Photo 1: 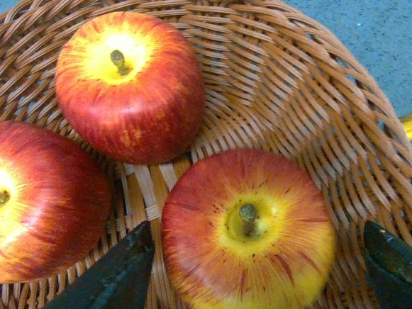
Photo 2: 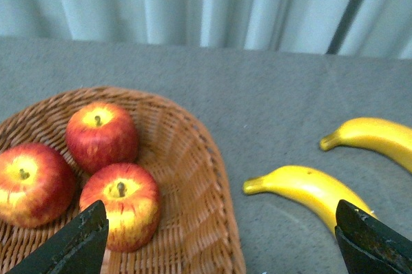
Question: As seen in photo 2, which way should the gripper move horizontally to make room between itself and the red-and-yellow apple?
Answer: right

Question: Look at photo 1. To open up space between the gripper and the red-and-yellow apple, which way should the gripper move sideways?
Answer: right

